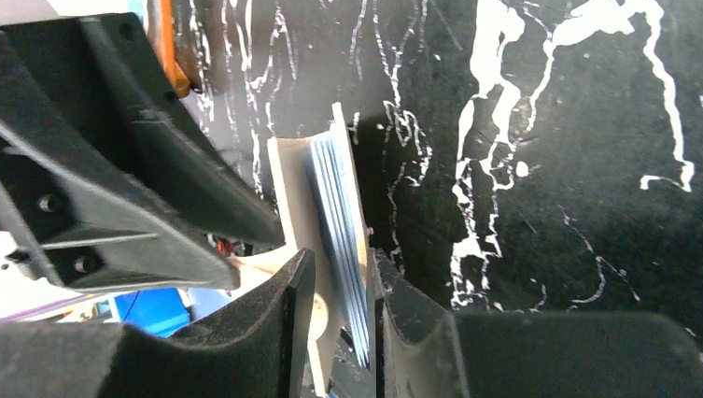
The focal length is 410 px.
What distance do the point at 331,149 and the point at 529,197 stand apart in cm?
7.9

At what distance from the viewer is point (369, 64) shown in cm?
17.8

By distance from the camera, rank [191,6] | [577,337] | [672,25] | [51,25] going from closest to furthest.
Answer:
[577,337], [672,25], [51,25], [191,6]

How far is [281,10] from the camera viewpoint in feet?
0.760

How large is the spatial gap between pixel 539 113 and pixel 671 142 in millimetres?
35

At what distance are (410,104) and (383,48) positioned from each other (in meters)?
0.027

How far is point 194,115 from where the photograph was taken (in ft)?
1.429

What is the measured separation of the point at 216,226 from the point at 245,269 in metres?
0.043

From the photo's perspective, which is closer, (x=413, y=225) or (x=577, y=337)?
(x=577, y=337)

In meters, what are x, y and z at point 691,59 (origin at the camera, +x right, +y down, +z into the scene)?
(0.075, -0.031, 0.087)

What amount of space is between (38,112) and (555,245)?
0.180 metres

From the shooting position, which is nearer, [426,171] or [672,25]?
[672,25]

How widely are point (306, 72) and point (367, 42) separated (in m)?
0.057

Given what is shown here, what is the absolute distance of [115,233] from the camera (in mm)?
157

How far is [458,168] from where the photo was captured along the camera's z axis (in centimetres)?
14.9

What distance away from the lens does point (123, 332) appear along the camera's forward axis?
35 mm

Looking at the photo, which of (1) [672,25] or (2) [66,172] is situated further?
(2) [66,172]

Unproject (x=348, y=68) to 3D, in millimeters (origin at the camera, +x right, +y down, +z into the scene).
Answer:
(-1, -61, 191)

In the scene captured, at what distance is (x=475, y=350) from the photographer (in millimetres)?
32

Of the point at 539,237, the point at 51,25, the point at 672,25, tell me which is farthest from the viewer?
the point at 51,25

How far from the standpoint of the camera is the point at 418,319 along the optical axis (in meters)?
0.079

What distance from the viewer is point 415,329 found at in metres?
0.072

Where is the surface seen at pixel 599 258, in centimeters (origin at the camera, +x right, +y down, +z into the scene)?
(7.1, 1.7, 11.2)
